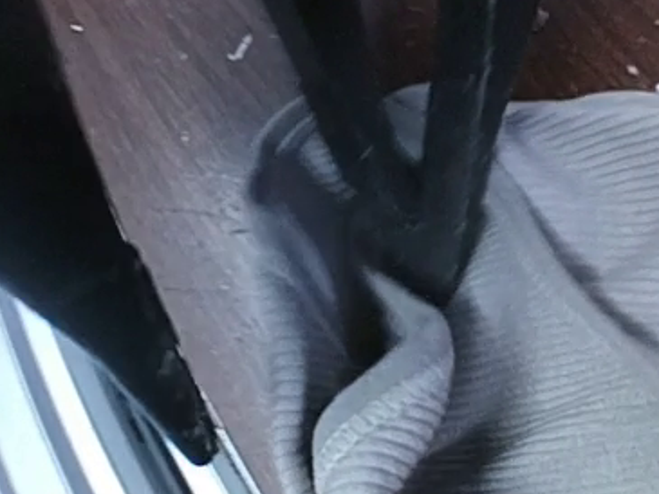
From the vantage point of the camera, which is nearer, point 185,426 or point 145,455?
point 185,426

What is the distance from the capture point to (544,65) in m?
0.116

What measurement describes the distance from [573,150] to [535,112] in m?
0.011

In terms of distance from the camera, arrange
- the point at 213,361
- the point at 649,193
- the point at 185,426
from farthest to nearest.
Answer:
the point at 213,361
the point at 649,193
the point at 185,426

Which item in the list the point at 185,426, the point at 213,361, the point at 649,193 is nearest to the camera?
the point at 185,426

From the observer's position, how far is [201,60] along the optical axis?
0.149 m

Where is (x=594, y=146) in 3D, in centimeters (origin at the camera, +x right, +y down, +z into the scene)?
(5.0, -1.8, 10.7)

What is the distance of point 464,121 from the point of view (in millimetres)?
86

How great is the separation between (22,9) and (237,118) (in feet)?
0.343

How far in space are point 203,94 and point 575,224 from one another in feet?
0.304

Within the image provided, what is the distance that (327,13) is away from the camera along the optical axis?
11.0cm

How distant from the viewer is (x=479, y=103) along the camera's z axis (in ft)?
0.276

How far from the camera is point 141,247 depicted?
0.480 ft

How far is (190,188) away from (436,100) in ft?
0.245

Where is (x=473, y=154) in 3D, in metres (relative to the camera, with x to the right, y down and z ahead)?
(0.022, -0.014, 0.090)

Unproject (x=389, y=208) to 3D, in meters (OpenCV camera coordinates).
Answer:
(0.011, -0.007, 0.110)

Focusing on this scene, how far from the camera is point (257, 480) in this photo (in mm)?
127

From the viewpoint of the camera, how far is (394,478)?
83mm

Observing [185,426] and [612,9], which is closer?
[185,426]

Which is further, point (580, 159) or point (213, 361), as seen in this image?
point (213, 361)

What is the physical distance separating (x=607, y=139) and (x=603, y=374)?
0.043 meters

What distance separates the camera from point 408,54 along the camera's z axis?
0.128 m

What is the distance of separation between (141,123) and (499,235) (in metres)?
0.096
